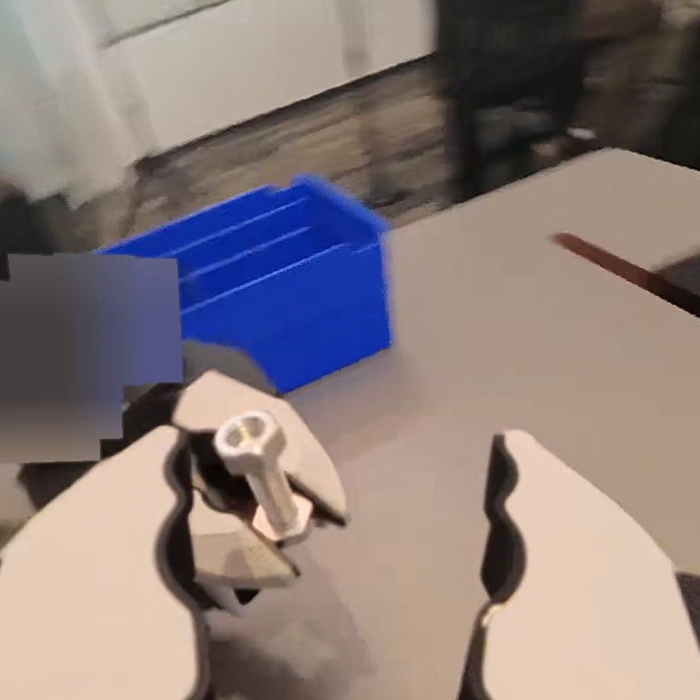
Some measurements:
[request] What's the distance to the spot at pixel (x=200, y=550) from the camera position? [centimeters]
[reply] 18.3 centimeters
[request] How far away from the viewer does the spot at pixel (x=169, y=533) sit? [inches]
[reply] 3.6 inches
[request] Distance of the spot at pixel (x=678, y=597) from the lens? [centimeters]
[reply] 8.2 centimeters
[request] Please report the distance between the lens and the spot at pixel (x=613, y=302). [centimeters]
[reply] 53.8 centimeters
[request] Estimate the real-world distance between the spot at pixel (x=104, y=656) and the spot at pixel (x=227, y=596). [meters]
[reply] 0.149 meters
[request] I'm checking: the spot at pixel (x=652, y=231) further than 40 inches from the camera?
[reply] nope
